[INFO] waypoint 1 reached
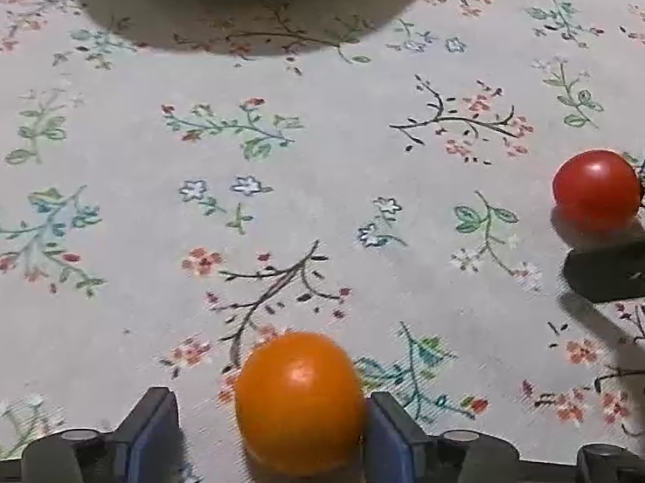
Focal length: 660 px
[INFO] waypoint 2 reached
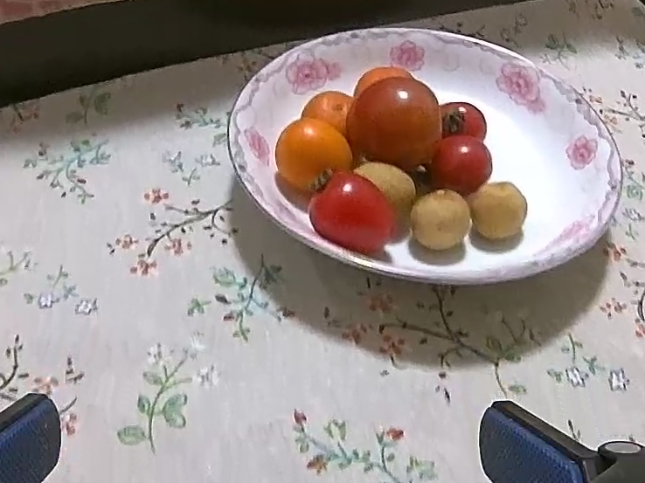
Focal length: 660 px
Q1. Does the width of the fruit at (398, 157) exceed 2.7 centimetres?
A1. Yes

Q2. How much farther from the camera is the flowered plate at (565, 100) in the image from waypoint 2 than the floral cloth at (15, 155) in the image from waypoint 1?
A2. 6.8 centimetres

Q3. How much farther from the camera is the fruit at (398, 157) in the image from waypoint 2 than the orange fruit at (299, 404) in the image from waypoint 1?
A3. 12.7 centimetres

